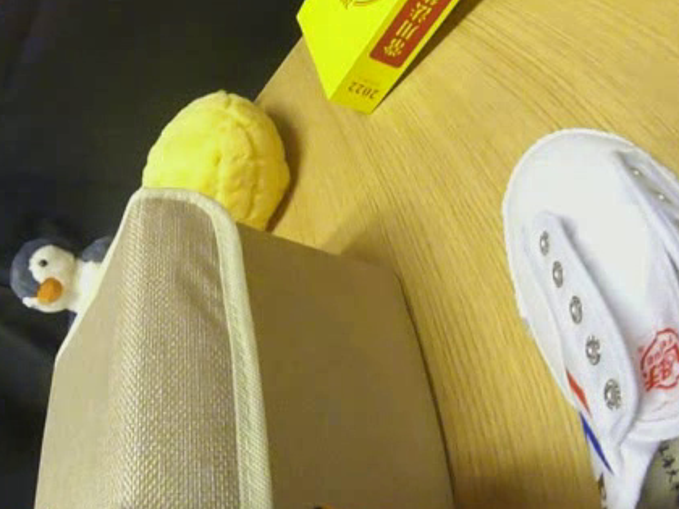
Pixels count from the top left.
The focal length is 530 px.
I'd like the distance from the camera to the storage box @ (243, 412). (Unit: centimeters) roughly 17.0 centimetres
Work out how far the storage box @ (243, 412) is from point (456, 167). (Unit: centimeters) roughly 22.4 centimetres
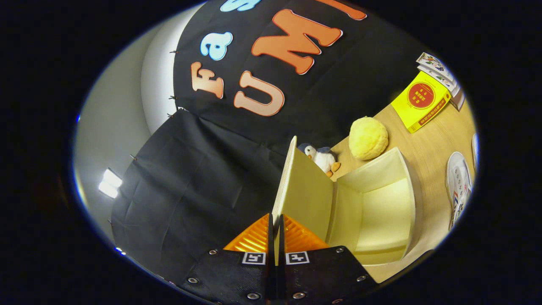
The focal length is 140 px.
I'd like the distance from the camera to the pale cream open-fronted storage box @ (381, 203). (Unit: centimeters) roughly 29.1 centimetres
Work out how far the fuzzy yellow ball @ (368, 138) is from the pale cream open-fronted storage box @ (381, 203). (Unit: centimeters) roughly 23.9 centimetres
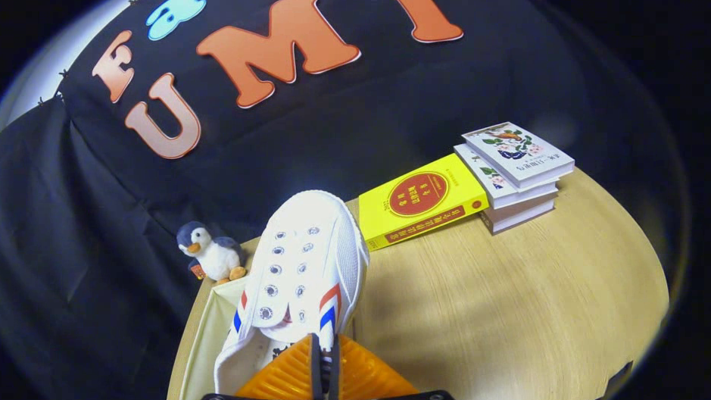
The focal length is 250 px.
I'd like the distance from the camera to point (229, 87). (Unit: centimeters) roughly 58.4 centimetres
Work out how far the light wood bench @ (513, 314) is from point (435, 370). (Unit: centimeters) roughly 14.3 centimetres
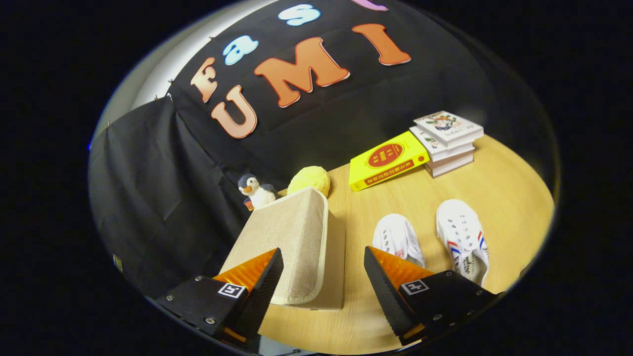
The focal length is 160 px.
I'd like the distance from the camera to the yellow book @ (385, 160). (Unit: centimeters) roughly 47.0 centimetres
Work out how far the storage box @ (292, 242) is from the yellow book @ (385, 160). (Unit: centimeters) roughly 39.1 centimetres
